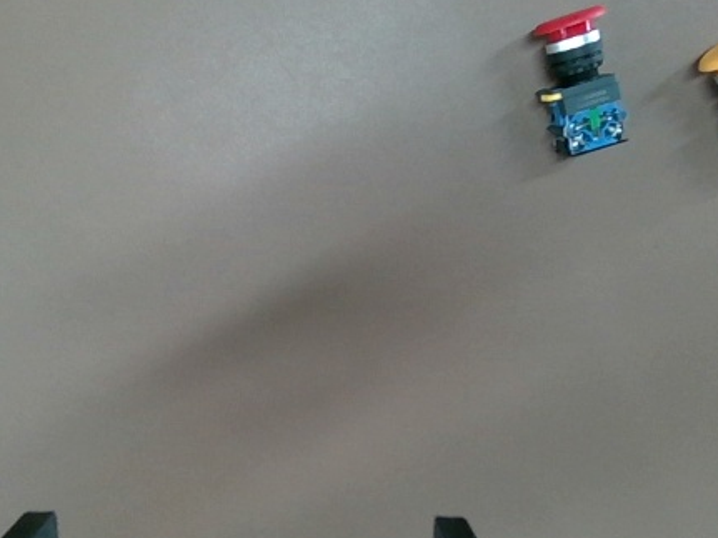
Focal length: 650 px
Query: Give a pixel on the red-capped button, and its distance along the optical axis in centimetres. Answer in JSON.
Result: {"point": [578, 77], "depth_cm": 39.2}
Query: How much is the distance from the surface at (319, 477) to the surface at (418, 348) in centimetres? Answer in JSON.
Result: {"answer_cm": 11.8}
